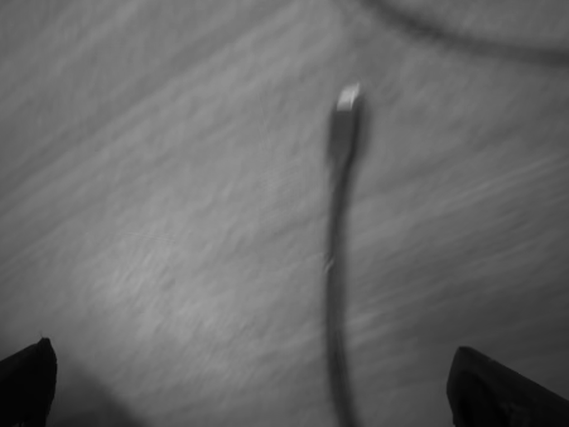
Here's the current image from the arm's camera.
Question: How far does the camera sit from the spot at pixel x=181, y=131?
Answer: Roughly 0.207 m.

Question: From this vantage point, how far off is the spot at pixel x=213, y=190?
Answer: Roughly 0.195 m.

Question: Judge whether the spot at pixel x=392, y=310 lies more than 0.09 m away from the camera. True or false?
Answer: True.

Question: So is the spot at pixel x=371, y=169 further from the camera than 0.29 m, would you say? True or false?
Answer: False.

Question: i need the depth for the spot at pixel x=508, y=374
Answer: Roughly 0.080 m.

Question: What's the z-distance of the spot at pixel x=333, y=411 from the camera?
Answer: Roughly 0.162 m.

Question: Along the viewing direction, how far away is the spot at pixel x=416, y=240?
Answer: Roughly 0.161 m.

